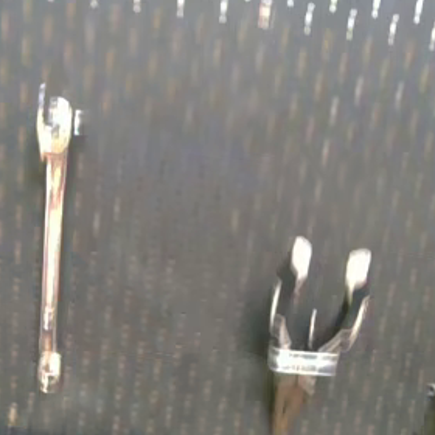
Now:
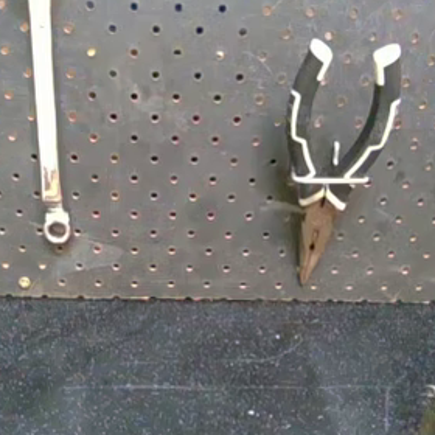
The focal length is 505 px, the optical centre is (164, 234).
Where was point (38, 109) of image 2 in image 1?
[43, 266]
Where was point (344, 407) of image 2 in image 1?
out of view
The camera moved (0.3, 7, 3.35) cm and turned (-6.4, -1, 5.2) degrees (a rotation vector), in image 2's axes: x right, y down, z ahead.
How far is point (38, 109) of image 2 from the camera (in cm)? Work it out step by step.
Match in image 1: (43, 266)
Lens distortion: small
With the camera's turn undone = (43, 266) rotated by (6.4, 1, -5.2) degrees = (53, 220)
Disparity in y = 220 − 109 = 111 px
Pixels from centre = 220 − 234 = -14 px
Depth = (focal length × move down − pixels from centre × move ahead) / disparity = (505 × 7 − (-14) × 3.35) / 111 = (3535 − (-46.9)) / 111 = 3581.9 / 111 = 32.3 cm
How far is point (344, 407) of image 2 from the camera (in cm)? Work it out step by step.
Match in image 1: out of view, so can't triangulate
Estimated depth ≈ 29.5 cm
